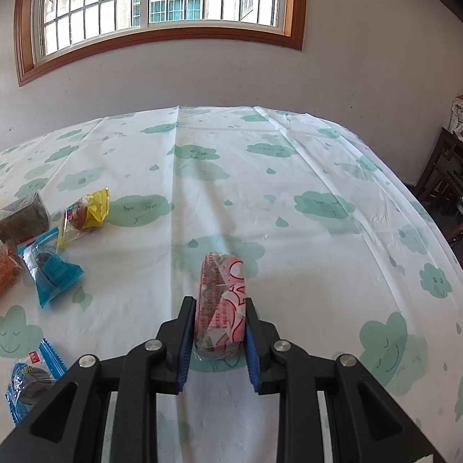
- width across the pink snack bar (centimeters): 2
